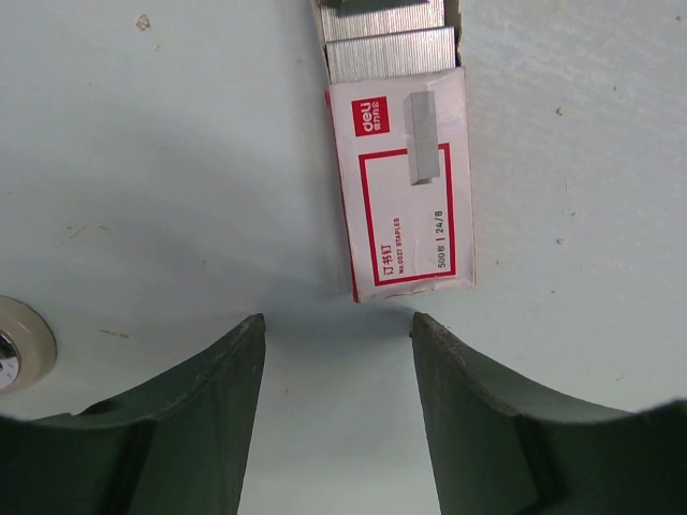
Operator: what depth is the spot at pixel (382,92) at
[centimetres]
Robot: 11.9 cm
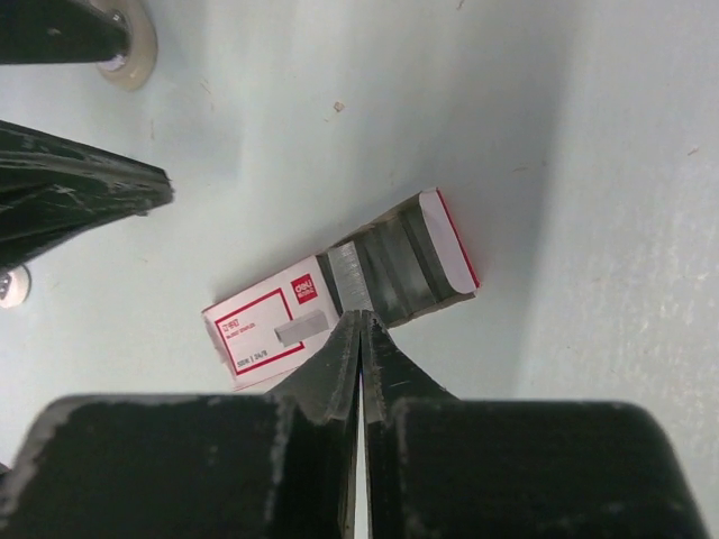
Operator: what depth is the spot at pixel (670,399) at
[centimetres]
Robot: 13.5 cm
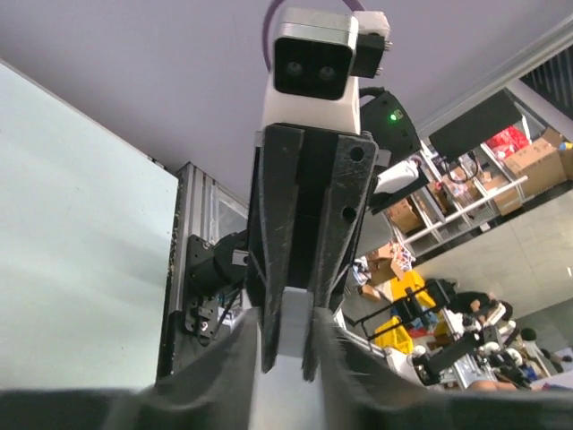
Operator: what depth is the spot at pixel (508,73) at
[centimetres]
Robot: 74.6 cm
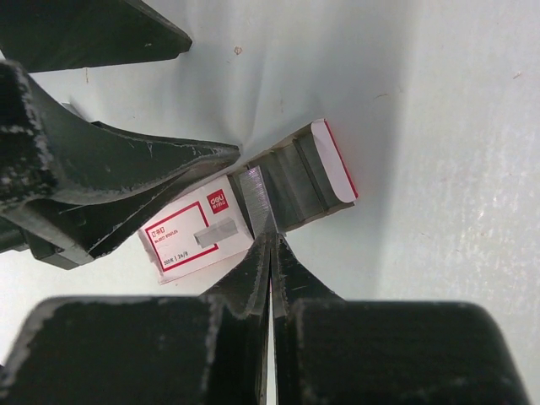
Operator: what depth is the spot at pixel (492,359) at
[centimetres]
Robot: 3.1 cm
